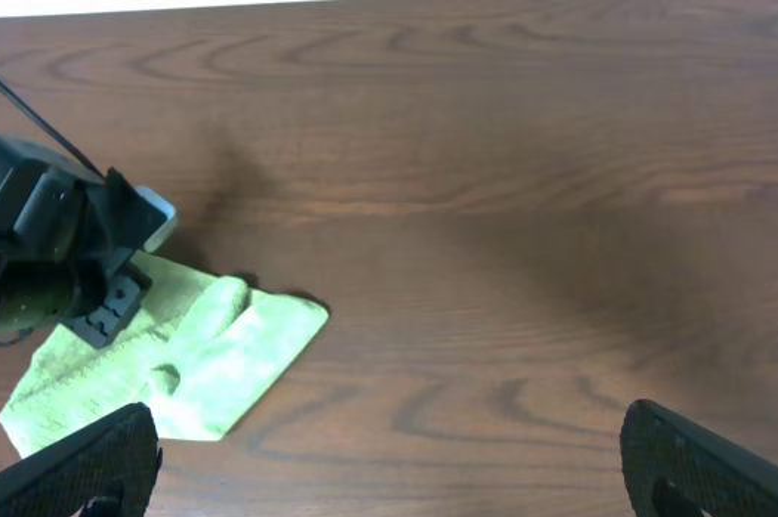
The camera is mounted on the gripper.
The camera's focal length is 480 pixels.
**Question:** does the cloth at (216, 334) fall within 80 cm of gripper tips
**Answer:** Yep.

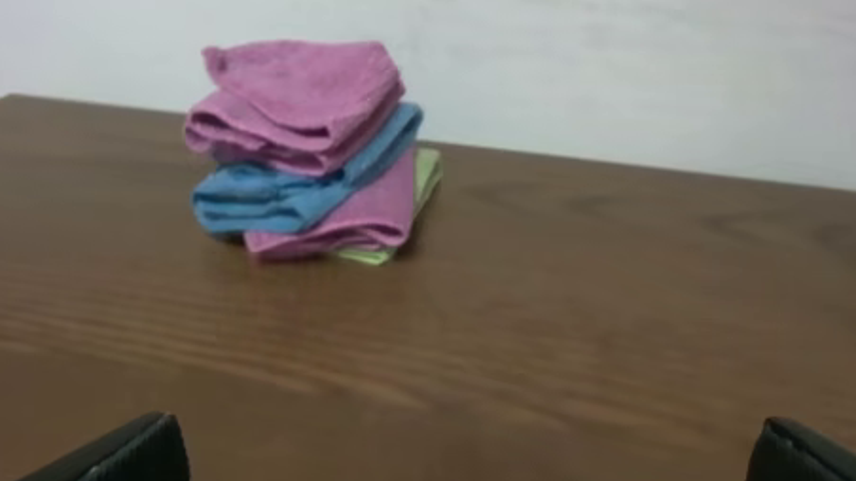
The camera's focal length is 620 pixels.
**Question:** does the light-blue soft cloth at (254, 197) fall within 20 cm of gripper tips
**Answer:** Nope.

